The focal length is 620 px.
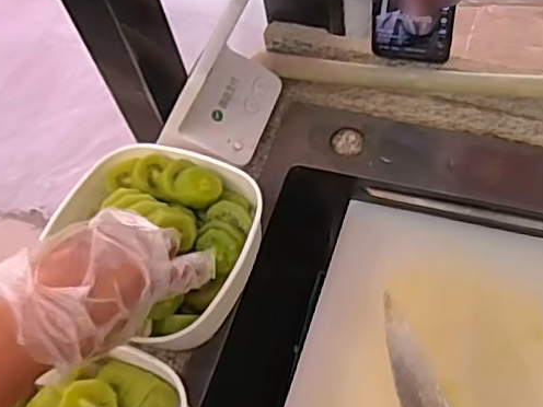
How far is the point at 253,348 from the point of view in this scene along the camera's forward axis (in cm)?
61.9

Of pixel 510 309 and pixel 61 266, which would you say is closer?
pixel 61 266

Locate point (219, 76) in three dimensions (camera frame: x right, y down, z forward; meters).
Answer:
(-0.047, -0.123, 0.613)

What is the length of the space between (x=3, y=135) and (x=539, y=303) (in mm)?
1531

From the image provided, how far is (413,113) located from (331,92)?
90mm

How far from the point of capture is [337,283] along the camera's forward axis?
1.908 ft

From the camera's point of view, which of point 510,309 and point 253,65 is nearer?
point 510,309

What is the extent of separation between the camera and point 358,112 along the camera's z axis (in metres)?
0.636

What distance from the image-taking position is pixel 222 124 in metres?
0.603

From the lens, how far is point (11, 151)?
1.706m

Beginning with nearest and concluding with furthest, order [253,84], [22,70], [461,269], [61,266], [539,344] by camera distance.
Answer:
[61,266], [539,344], [461,269], [253,84], [22,70]

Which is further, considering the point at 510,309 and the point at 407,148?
the point at 407,148

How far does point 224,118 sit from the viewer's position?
60.5cm

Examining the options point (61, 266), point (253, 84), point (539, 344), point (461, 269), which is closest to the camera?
point (61, 266)

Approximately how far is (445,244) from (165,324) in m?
0.261

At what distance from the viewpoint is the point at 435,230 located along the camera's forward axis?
594 millimetres

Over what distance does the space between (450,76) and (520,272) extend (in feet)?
0.630

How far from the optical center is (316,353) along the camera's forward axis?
1.794 feet

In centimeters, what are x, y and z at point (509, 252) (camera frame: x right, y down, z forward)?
(22.5, 4.7, 56.3)

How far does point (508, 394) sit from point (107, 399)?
0.305 meters

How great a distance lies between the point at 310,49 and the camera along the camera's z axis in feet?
2.077

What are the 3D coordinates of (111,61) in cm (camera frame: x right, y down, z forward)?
(-15.3, -14.0, 64.8)

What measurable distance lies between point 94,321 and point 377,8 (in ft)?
1.171
